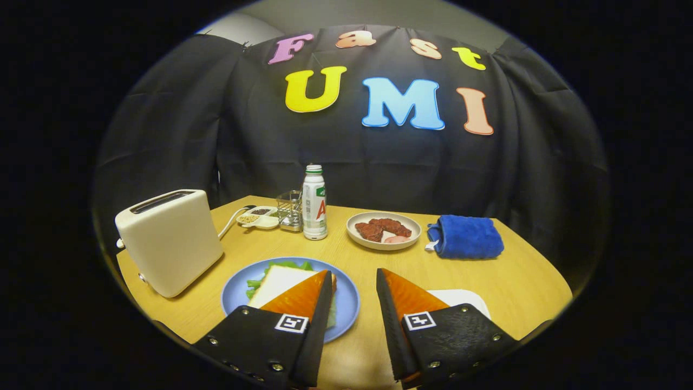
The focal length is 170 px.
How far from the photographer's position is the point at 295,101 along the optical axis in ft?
2.276

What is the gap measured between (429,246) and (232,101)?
3.869ft

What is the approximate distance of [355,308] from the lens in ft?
0.625

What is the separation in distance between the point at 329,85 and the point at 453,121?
1.976 feet

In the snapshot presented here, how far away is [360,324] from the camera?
17.7 cm

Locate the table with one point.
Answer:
[487, 276]

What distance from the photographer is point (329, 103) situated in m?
0.684

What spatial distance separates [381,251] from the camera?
0.385 meters

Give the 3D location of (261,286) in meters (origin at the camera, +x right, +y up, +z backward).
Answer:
(-0.122, -0.138, -0.183)

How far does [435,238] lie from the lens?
40.0 centimetres

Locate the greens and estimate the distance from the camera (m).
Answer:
(306, 266), 0.268 m

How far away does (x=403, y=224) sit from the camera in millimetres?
498

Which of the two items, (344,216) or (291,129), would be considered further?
(291,129)

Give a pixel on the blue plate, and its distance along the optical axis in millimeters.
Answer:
(346, 303), 205 millimeters

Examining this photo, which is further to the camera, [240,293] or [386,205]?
[386,205]

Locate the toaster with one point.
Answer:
(168, 241)

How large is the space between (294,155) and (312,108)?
27.0 centimetres

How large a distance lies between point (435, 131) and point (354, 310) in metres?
0.753

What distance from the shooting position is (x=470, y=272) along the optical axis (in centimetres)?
27.5

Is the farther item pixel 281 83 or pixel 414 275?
pixel 281 83

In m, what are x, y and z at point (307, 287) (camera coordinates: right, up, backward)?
(-0.033, -0.077, -0.110)
